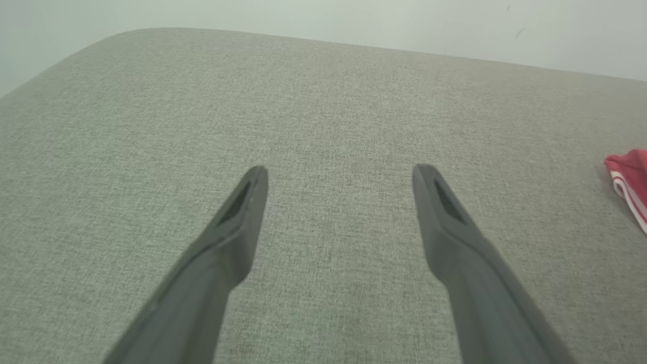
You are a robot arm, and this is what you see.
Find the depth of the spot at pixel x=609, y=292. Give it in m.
0.18 m

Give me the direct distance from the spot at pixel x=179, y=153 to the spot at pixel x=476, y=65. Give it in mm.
333 mm

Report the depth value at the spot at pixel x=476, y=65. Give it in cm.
39 cm

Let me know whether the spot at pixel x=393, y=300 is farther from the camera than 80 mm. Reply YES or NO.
YES

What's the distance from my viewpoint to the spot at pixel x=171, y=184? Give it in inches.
9 in

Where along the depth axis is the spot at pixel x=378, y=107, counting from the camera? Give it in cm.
30 cm

